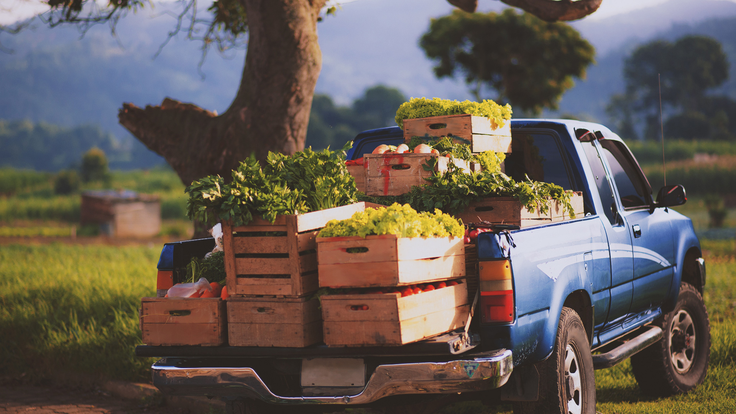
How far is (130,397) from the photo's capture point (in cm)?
627

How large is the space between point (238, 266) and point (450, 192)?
4.99 ft

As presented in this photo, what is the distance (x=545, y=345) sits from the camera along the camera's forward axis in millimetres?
3711

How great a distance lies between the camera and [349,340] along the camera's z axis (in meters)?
3.38

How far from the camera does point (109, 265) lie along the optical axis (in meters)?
11.5

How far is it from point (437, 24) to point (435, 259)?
117ft

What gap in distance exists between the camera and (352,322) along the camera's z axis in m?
3.35

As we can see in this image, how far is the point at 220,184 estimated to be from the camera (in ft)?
12.3

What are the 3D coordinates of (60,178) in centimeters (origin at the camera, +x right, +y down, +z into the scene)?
(-3439, -315, 7581)

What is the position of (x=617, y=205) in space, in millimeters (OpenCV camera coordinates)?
(1892, -10, 5145)

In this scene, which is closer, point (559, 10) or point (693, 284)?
point (693, 284)

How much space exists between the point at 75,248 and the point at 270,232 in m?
17.8

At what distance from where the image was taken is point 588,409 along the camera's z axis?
4.19m

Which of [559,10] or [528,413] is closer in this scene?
[528,413]

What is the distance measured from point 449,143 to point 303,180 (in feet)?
4.74

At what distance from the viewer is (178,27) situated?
9.87m

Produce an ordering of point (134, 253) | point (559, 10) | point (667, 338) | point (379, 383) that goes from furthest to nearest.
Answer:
1. point (134, 253)
2. point (559, 10)
3. point (667, 338)
4. point (379, 383)

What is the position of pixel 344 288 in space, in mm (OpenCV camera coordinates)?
(-120, 414, 3461)

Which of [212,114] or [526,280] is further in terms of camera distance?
[212,114]

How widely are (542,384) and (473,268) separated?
752 millimetres

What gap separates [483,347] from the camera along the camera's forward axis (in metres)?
3.47

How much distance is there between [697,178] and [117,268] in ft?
192

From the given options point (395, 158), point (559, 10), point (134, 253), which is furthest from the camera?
point (134, 253)
